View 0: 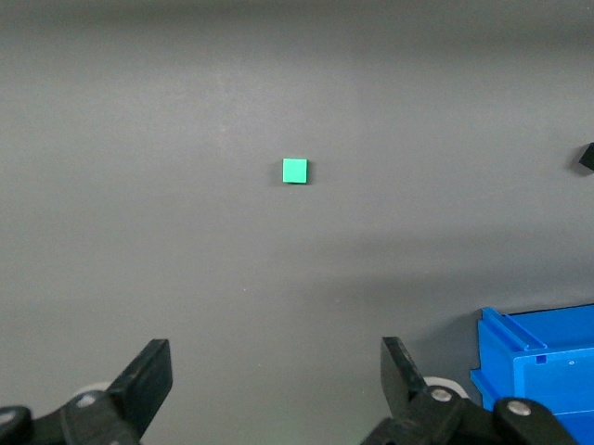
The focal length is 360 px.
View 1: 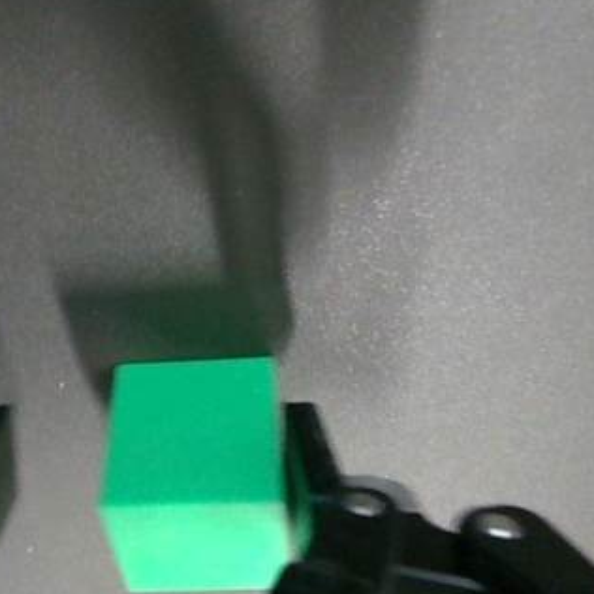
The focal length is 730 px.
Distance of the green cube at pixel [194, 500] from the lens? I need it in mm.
Roughly 135 mm
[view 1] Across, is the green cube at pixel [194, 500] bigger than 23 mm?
Yes
